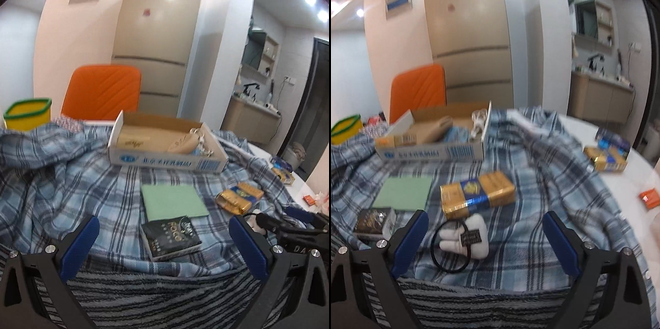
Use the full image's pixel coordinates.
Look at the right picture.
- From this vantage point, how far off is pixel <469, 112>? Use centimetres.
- 39.3 cm
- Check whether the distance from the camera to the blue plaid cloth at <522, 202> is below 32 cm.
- yes
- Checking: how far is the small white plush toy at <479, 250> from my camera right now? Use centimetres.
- 12.7 cm
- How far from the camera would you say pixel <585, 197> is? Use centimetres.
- 17.7 cm
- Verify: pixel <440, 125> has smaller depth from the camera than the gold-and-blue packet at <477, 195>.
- no
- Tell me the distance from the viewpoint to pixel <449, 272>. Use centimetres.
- 12.2 cm
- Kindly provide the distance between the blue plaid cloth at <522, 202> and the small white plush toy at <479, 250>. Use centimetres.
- 8.6 cm
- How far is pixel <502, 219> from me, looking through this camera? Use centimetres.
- 17.8 cm
